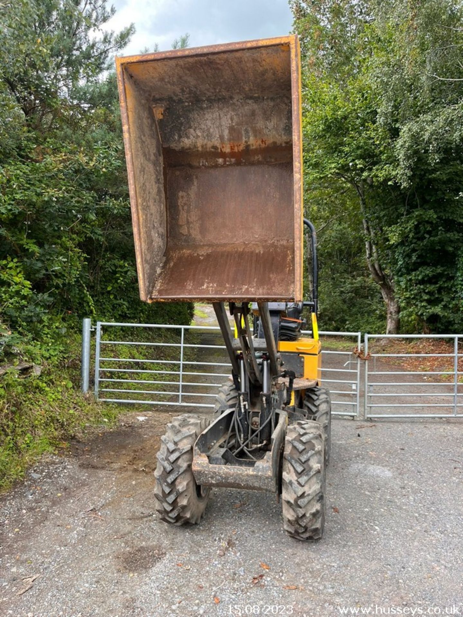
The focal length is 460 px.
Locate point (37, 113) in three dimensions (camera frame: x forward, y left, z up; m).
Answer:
(7.95, 3.37, 3.39)

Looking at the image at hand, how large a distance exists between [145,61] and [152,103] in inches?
14.0

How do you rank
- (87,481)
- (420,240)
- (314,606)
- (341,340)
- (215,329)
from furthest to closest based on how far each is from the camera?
(341,340), (420,240), (215,329), (87,481), (314,606)

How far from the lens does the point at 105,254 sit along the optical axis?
29.9 ft

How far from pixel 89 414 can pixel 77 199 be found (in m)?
3.13

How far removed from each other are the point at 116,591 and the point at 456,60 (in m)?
12.1

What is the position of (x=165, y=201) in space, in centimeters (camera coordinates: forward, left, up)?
(340, 49, 80)

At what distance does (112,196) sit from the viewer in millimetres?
7988

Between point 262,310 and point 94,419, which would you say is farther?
point 94,419

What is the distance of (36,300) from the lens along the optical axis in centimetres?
630

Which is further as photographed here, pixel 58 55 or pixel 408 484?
pixel 58 55

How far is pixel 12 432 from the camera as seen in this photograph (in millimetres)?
4914

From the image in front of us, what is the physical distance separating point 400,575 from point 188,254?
2.69 meters

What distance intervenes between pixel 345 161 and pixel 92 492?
42.1 feet

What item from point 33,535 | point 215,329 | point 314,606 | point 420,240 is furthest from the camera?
point 420,240

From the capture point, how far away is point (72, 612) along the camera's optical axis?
2.76 meters

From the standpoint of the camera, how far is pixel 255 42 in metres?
2.70

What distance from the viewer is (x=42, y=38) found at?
6.32 m

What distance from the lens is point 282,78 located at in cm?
293

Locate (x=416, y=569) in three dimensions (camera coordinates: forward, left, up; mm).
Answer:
(3227, -1308, -1843)

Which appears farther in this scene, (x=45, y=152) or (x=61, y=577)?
(x=45, y=152)

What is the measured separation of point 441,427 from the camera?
668cm

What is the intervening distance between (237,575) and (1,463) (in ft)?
8.73
